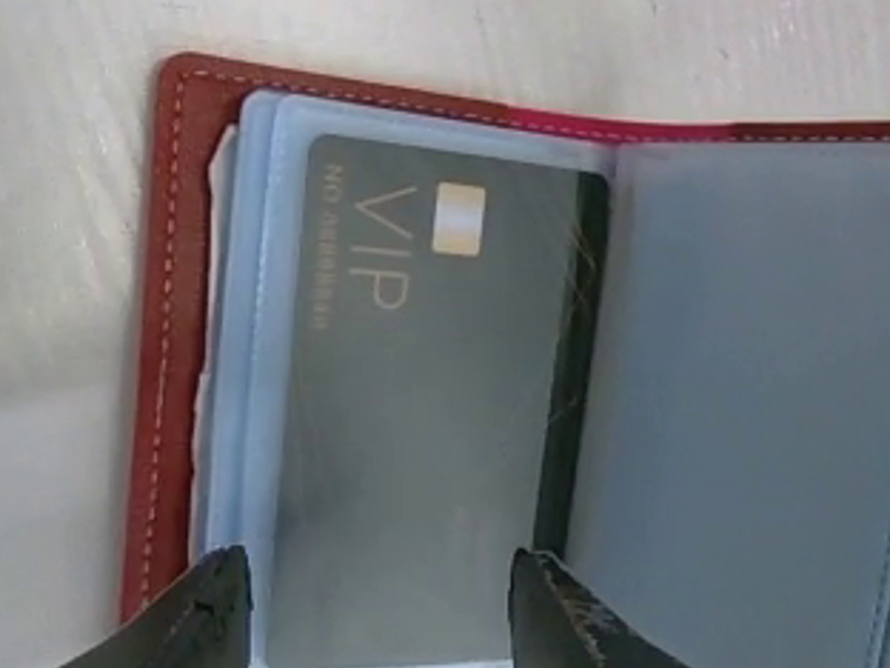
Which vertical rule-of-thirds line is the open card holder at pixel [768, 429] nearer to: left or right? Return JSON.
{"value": "right"}
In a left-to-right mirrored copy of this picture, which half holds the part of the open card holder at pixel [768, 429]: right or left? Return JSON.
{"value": "left"}
